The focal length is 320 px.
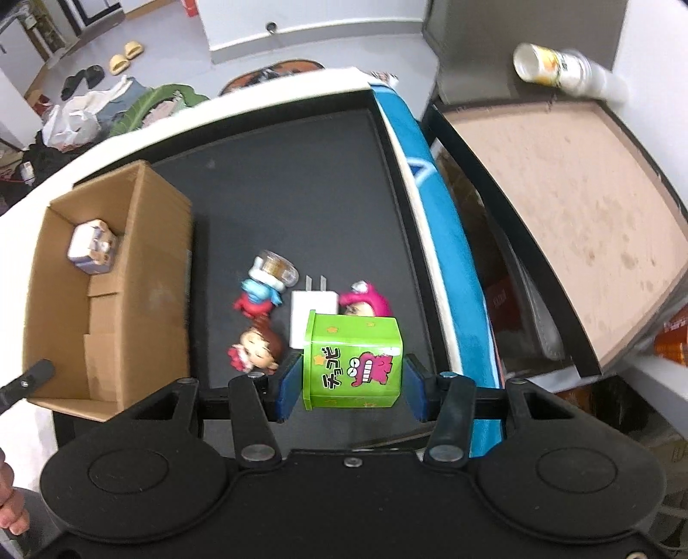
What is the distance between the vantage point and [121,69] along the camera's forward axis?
1.046m

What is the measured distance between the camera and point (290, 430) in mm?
247

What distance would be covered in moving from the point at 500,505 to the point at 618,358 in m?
0.310

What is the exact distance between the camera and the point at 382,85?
14.18 inches

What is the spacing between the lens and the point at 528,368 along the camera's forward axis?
57.6 centimetres

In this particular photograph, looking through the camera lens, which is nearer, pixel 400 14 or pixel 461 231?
pixel 461 231

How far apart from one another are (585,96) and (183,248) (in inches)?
25.89

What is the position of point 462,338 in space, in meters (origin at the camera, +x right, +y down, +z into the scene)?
(0.092, 0.048, 0.258)

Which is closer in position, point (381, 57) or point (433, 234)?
point (433, 234)

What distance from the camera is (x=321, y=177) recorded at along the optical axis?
12.32 inches

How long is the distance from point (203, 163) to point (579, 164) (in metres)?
0.513

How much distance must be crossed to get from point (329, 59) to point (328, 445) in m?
1.297

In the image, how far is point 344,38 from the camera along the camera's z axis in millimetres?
1089

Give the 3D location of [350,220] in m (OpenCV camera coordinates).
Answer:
(-0.004, -0.058, 0.300)

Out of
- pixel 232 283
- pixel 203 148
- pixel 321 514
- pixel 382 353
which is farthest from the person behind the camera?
pixel 203 148

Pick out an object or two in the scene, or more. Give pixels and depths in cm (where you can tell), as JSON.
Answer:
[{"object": "green box", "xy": [354, 359], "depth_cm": 12.9}, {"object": "white charger", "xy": [306, 310]}, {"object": "black tray", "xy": [301, 181], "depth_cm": 31.2}]

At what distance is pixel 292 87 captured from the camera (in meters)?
0.362

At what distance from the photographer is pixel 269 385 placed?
0.101 meters
